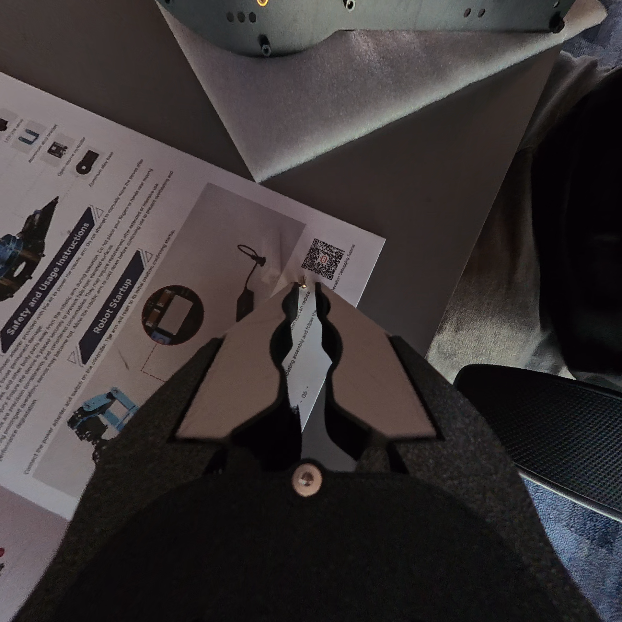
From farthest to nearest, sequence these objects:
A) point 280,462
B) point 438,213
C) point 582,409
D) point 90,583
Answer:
point 582,409
point 438,213
point 280,462
point 90,583

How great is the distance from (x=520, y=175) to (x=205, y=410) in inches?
14.86

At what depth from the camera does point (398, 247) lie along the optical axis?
0.16m

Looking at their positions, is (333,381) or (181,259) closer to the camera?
(333,381)

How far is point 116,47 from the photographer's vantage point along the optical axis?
179 millimetres

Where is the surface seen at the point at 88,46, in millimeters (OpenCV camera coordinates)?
(-152, -181, 179)

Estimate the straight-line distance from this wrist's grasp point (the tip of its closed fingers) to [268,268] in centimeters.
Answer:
2.9

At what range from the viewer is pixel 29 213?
0.16m

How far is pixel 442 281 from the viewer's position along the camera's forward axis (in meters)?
0.16

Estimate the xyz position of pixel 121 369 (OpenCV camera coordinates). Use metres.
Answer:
(-0.105, 0.033, 0.145)

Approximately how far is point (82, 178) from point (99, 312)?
8.8 centimetres

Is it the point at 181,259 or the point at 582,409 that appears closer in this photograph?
the point at 181,259

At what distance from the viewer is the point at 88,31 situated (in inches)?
7.10

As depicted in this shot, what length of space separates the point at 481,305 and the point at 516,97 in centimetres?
16.9

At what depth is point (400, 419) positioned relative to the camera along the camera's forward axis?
67 millimetres

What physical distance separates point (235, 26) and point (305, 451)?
0.844 ft

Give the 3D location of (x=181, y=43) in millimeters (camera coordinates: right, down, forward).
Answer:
(-88, -182, 177)

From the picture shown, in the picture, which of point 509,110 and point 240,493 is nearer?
point 240,493

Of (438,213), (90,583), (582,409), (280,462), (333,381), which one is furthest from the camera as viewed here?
(582,409)

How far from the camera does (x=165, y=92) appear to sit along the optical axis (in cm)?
17.5

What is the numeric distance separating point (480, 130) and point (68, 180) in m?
0.27

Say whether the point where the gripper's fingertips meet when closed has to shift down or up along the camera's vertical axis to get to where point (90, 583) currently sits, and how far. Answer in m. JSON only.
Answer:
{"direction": "down", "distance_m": 0.055}

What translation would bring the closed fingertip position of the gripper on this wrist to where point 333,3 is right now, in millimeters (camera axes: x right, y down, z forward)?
(13, -172, 6)

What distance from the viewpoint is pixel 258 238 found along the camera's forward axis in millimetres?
160

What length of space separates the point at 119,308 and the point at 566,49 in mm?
1793

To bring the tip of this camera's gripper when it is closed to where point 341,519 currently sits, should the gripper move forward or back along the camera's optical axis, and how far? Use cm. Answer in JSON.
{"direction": "back", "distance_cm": 10.6}

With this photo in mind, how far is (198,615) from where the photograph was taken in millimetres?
37
